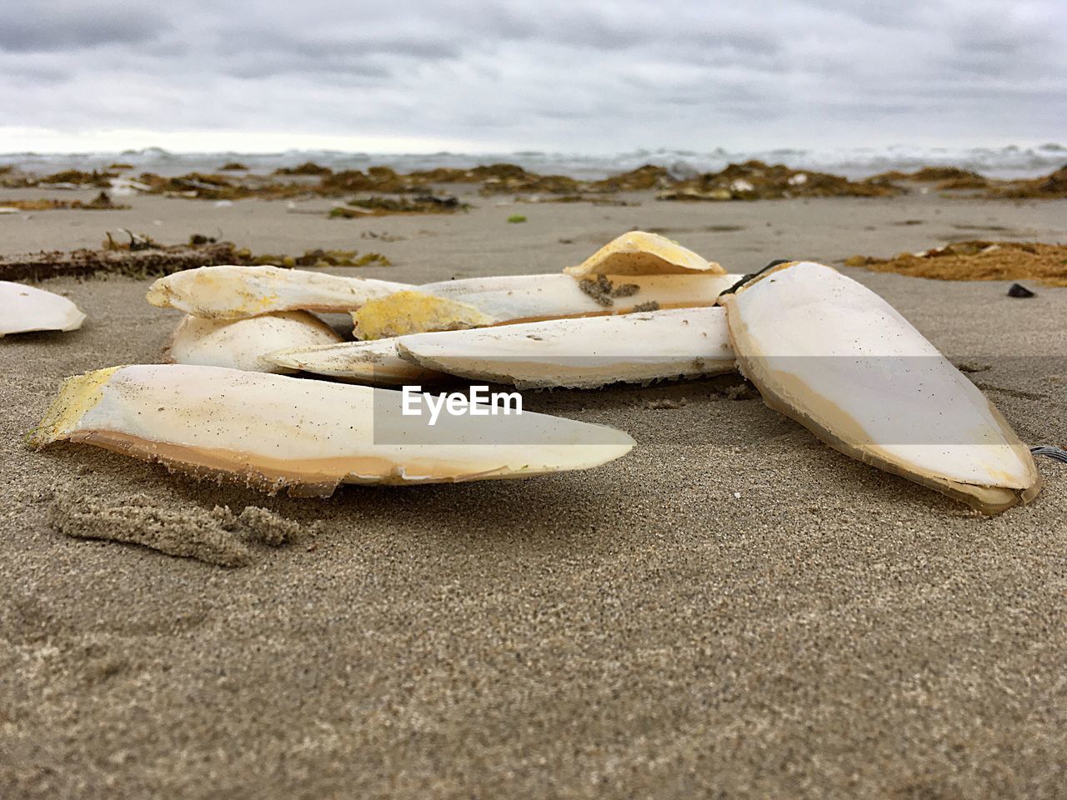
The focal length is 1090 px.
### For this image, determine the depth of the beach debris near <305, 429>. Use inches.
around 11.8 in

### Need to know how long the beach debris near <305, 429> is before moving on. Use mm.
around 158 mm

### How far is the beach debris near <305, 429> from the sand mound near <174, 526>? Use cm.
around 4.4 cm

